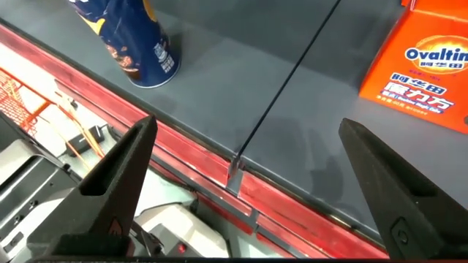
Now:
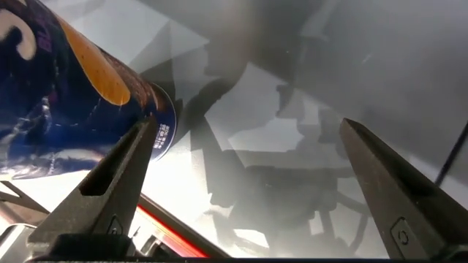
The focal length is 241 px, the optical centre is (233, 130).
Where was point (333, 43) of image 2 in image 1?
[248, 13]
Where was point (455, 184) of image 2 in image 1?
[315, 75]
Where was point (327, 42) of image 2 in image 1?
[245, 13]
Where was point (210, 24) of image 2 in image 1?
[180, 10]
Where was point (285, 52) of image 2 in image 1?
[221, 20]
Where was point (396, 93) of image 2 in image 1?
[283, 34]
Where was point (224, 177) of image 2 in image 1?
[179, 82]
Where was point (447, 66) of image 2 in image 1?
[313, 18]
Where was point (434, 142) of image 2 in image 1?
[304, 55]
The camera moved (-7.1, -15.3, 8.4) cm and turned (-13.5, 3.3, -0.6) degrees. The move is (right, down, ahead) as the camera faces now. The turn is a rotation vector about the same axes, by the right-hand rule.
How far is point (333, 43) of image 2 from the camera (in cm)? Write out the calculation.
Same point in image 1: (248, 13)
Lens distortion: small
Corrected for the turn = (248, 13) rotated by (13.5, -3.3, 0.6) degrees = (237, -67)
Shift in y = -67 - 43 = -110 px
Pixels from centre = -67 - 130 = -197 px
Depth = (focal length · move down - pixels from centre · move ahead) / shift = (241 · (-15.3) - (-197) · 8.4) / (-110) = (-3687.3 - (-1654.8)) / (-110) = -2032.5 / (-110) = 18.5 cm
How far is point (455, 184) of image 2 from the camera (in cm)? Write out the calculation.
Same point in image 1: (315, 75)
Lens distortion: small
Corrected for the turn = (315, 75) rotated by (13.5, -3.3, 0.6) degrees = (307, 13)
Shift in y = 13 - 184 = -171 px
Pixels from centre = 13 - 130 = -117 px
Depth = (focal length · move down - pixels from centre · move ahead) / shift = (241 · (-15.3) - (-117) · 8.4) / (-171) = (-3687.3 - (-982.8)) / (-171) = -2704.5 / (-171) = 15.8 cm
